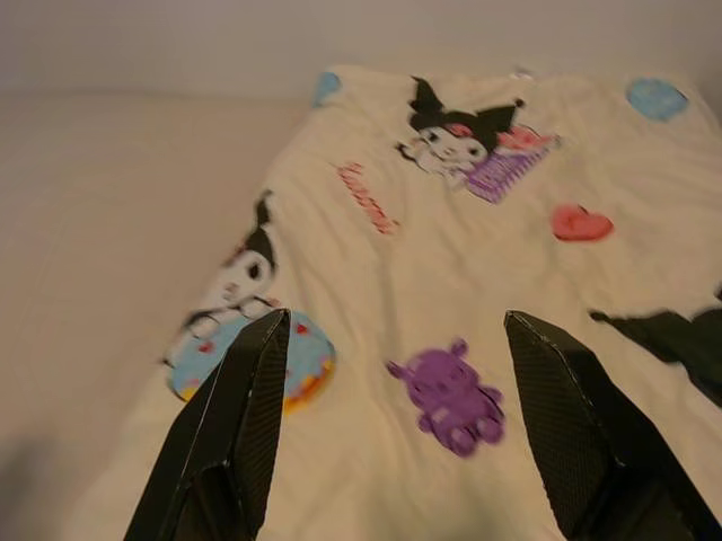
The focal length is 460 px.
> Order the surface at (301,309) and the surface at (412,163) by distance to the camera: which is closest?
The surface at (301,309)
> what depth is the surface at (47,517) at
Answer in metres.
0.378m
> Determine whether the surface at (670,127) or the surface at (317,293) is closer to the camera.
The surface at (317,293)
> For this image, determine the depth of the surface at (591,182). Answer in metres.
0.627m
> What's the distance between the surface at (413,325) and the surface at (670,127), in metres?
0.513m
> Need depth of the surface at (413,325) from the camera. Answer in metres.
0.485m
